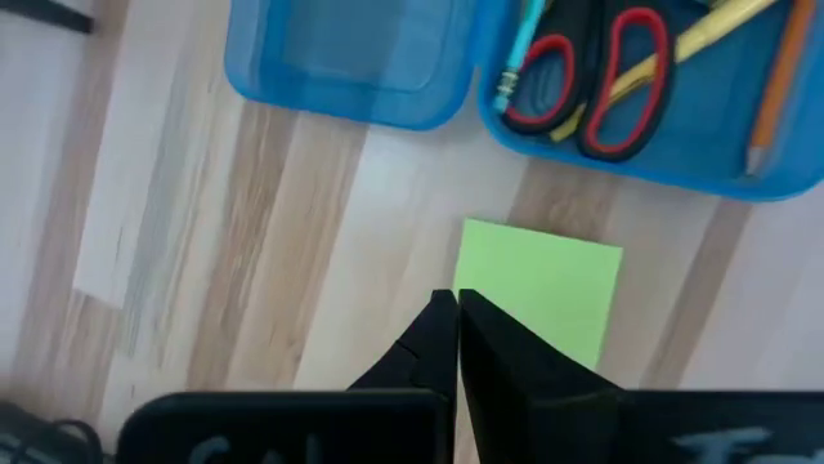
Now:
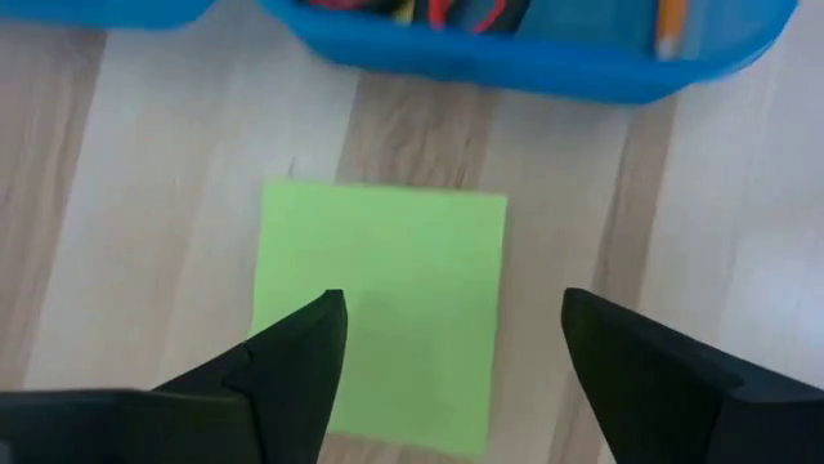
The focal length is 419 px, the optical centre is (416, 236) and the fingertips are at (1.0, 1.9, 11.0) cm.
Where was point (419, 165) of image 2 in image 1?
[563, 216]
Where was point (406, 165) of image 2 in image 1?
[555, 214]
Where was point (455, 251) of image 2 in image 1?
[583, 278]
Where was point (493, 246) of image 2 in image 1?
[609, 279]
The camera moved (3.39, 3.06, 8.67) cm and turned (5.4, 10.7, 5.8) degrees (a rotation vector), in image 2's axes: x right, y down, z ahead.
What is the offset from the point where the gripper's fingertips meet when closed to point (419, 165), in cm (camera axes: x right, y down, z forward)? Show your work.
Match in image 1: (563, 216)
Lens distortion: small
Corrected for the turn = (563, 216) rotated by (-5.4, -10.7, -5.8) degrees = (479, 245)
Shift in y = 245 - 165 = 80 px
Pixels from centre = 245 - 236 = 9 px
Depth = (focal length * move down - pixels from centre * move ahead) / shift = (419 * 3.06 - 9 * 8.67) / 80 = (1282.14 - 78.03) / 80 = 1204.11 / 80 = 15.1 cm
Right of the camera = (x - centre x) * depth / focal length = (419 - 416) * 15.1 / 419 = 0.1 cm
Down from the camera = (y - centre y) * depth / focal length = (165 - 236) * 15.1 / 419 = -2.6 cm
From the fingertips = (right, down, depth) - fingertips = (0.1, -2.6, 15.1) - (1.0, 1.9, 11.0) = (-0.9, -4.5, 4.1) cm
Would closing now pinch that exact spot? no
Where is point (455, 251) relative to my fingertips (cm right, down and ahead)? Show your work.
Match in image 1: (583, 278)
Lens distortion: small
Corrected for the turn = (583, 278) rotated by (-5.4, -10.7, -5.8) degrees = (504, 302)
Shift in y = 302 - 251 = 51 px
Pixels from centre = 302 - 236 = 66 px
Depth = (focal length * move down - pixels from centre * move ahead) / shift = (419 * 3.06 - 66 * 8.67) / 51 = (1282.14 - 572.22) / 51 = 709.92 / 51 = 13.9 cm
Right of the camera = (x - centre x) * depth / focal length = (455 - 416) * 13.9 / 419 = 1.3 cm
Down from the camera = (y - centre y) * depth / focal length = (251 - 236) * 13.9 / 419 = 0.5 cm
From the fingertips = (right, down, depth) - fingertips = (1.3, 0.5, 13.9) - (1.0, 1.9, 11.0) = (0.3, -1.4, 2.9) cm
Would closing now pinch that exact spot? no
